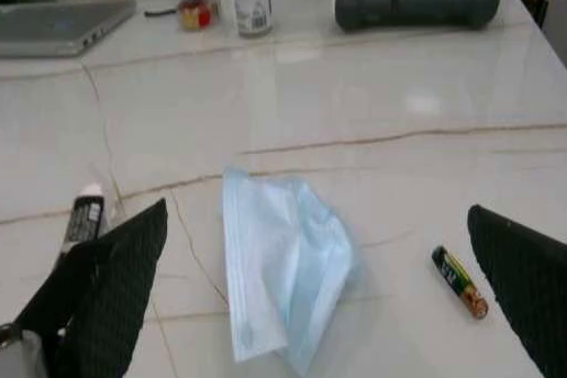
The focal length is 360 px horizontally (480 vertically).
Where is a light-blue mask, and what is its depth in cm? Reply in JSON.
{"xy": [289, 253], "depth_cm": 21.0}
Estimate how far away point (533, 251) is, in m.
0.09
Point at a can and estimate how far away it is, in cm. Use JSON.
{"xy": [257, 13], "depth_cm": 54.2}
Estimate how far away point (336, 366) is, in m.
0.21
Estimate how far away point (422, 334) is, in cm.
21.6
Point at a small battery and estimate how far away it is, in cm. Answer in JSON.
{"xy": [448, 266], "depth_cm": 23.7}
